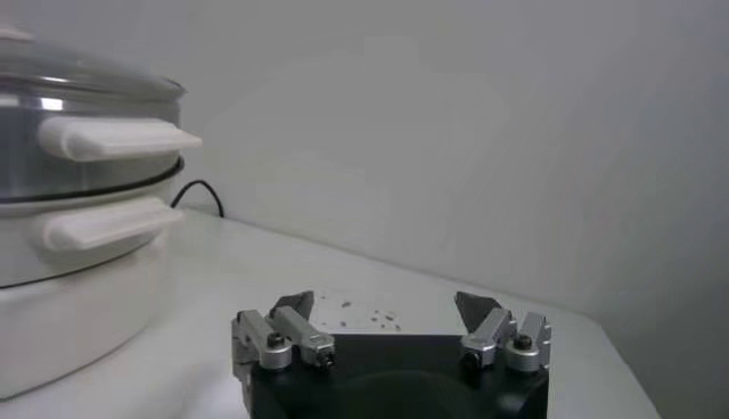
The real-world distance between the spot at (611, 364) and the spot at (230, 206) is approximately 58.7 centimetres.
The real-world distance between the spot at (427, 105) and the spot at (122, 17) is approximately 52.4 centimetres.
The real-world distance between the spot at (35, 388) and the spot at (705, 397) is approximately 75.1 centimetres.
